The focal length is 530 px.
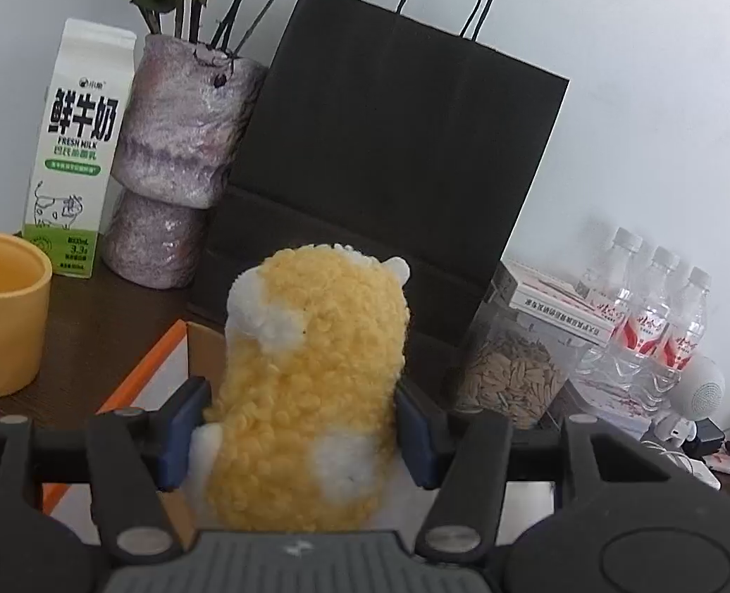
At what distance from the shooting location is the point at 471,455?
0.295 ft

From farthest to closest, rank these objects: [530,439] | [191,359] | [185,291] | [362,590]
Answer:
1. [185,291]
2. [191,359]
3. [530,439]
4. [362,590]

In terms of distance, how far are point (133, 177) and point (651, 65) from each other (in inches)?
22.64

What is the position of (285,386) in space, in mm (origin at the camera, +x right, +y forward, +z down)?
(-19, 126, 22)

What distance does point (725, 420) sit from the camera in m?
0.65

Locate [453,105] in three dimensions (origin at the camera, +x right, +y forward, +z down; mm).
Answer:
(80, 431, -164)

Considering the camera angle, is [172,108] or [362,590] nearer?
[362,590]

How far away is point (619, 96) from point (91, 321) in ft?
1.93

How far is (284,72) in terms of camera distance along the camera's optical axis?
1.395 ft

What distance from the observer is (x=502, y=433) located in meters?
0.10

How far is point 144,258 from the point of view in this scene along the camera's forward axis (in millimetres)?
480

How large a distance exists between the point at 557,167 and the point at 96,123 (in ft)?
1.55

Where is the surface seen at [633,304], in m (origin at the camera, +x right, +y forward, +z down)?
(0.313, 0.554, 0.014)

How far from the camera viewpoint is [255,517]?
0.11m

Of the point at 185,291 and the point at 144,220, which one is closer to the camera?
the point at 144,220

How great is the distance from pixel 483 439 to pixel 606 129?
0.55 meters

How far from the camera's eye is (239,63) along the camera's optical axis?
42.4 centimetres

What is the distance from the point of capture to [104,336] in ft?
1.26

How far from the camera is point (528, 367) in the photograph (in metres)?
0.49

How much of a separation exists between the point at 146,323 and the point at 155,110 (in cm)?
19.0

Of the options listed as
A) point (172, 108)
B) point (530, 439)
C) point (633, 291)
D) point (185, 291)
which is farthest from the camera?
point (633, 291)

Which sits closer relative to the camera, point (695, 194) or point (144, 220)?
point (144, 220)

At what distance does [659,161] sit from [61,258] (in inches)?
25.73
